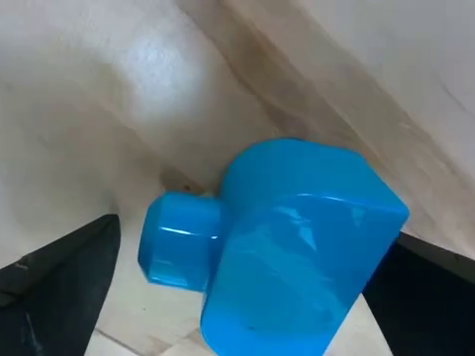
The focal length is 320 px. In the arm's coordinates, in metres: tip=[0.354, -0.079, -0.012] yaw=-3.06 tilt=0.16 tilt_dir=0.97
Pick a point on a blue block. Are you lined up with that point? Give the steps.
Blue block: pixel (276, 246)
Going straight down, the gripper lands at: (239, 230)
Error right in the picture: about 0.008 m
Error up in the picture: about 0.018 m (as if seen from straight overhead; perspective puts the point's pixel below the landing spot)
Picture right, in the arm's axes = (cos(yaw), sin(yaw)) = (cos(-3.06), sin(-3.06)) = (-0.997, -0.082)
Picture up, in the arm's axes = (-sin(yaw), cos(yaw)) = (0.082, -0.997)
Move = error right * picture right + error up * picture up = 0.008 * (-0.997, -0.082) + 0.018 * (0.082, -0.997) = (-0.007, -0.019) m
Target = tip + move = (0.354, -0.079) + (-0.007, -0.019) = (0.347, -0.098) m
Length of the move = sqrt((-0.007)^2 + (-0.019)^2) = 0.02025 m
Lined up (within 0.02 m)? 0.02025 >= 0.02, so no
